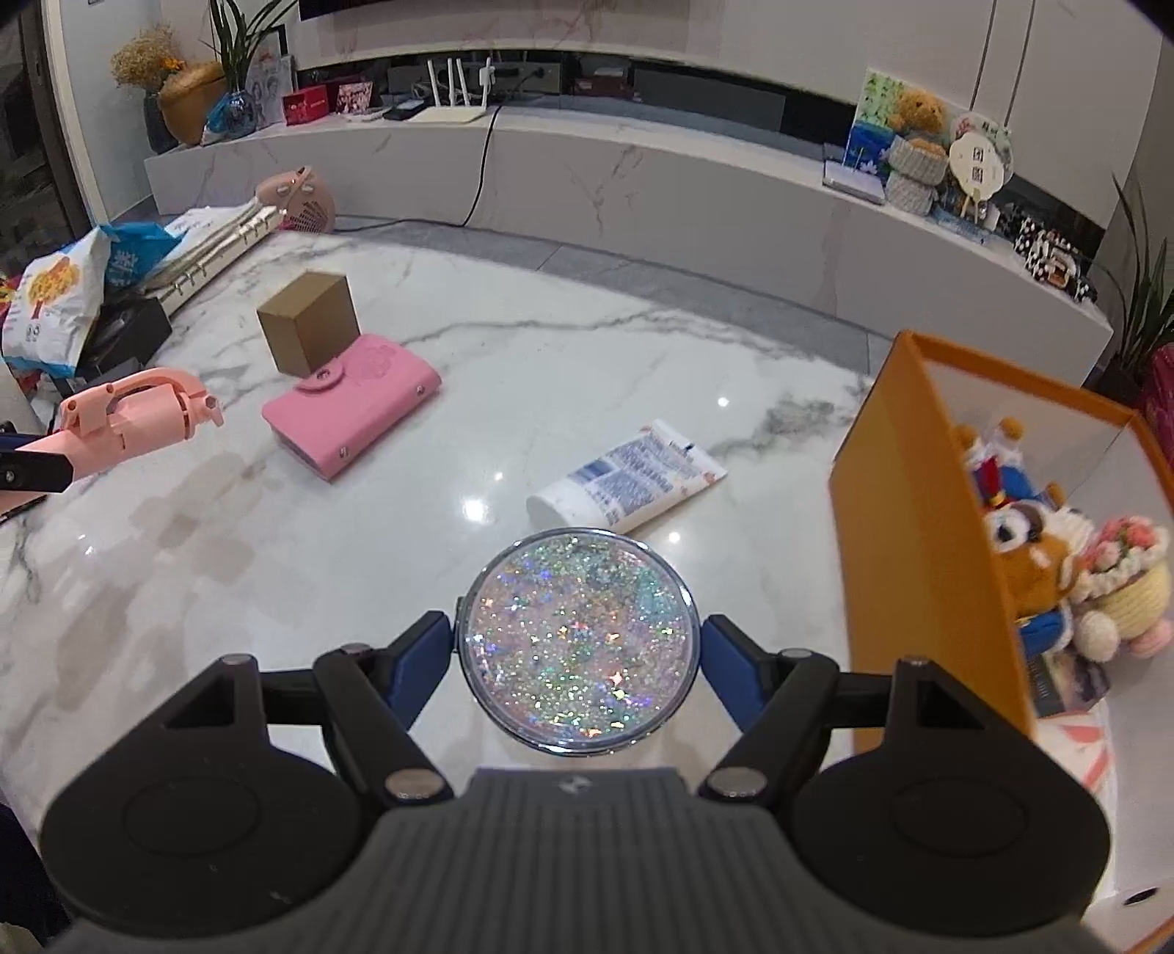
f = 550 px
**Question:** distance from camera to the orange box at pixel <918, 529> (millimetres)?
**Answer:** Maybe 199 millimetres.

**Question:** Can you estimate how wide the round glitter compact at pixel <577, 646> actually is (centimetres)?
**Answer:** About 6.0 centimetres.

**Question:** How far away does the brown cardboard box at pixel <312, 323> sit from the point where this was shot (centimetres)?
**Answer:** I'd estimate 32.9 centimetres.

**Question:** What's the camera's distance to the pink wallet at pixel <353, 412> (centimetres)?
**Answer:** 31.0 centimetres, roughly.

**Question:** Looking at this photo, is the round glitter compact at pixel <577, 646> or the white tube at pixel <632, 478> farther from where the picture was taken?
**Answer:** It would be the white tube.

